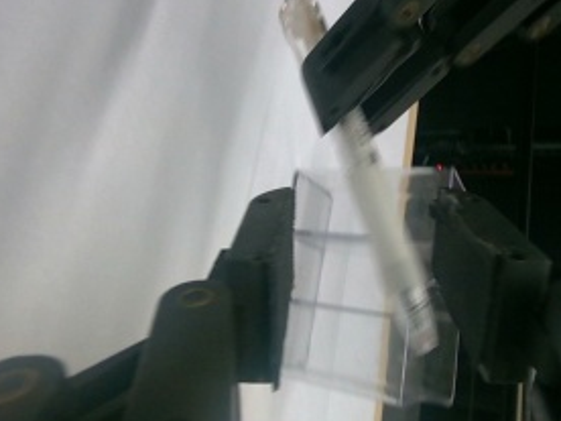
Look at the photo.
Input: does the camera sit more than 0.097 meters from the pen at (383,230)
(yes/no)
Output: Yes
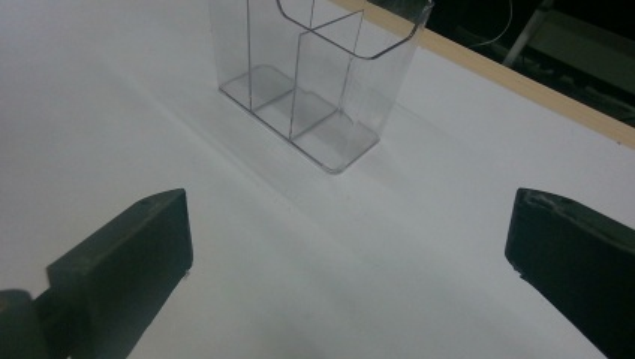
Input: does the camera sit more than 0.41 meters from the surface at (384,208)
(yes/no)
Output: No
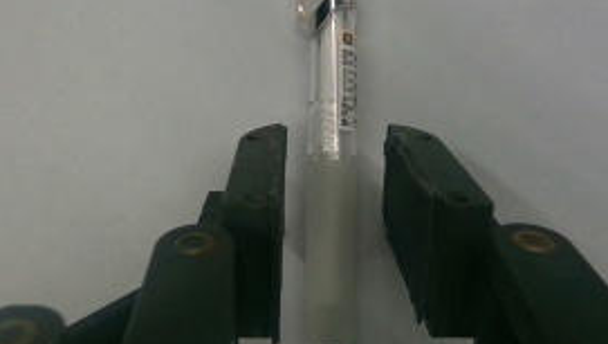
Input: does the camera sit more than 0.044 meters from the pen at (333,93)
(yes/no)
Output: Yes
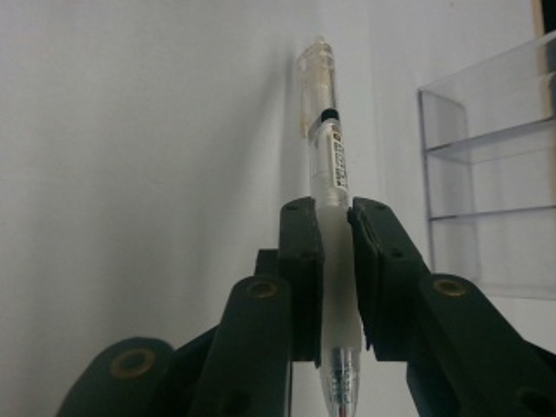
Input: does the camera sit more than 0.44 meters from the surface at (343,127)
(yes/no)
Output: No
